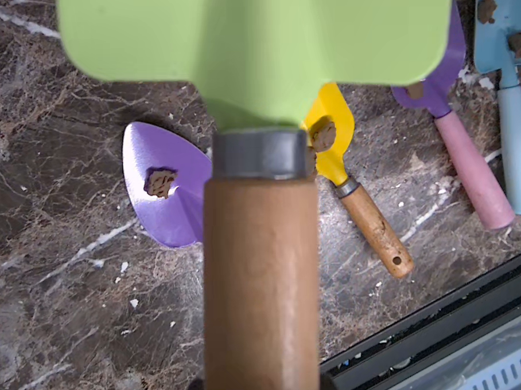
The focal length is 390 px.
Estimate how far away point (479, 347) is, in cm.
37.7
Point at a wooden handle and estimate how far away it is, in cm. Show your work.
Pixel: (260, 215)
Edges: (204, 353), (317, 353)
Size in pixels = 317 - 204 = 113 px
True size: about 2.1 cm
Distance from the camera = focal length * true size / size in pixels = 390 * 2.1 / 113 = 7.2 cm
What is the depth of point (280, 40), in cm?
7.1
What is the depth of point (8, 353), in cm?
30.9
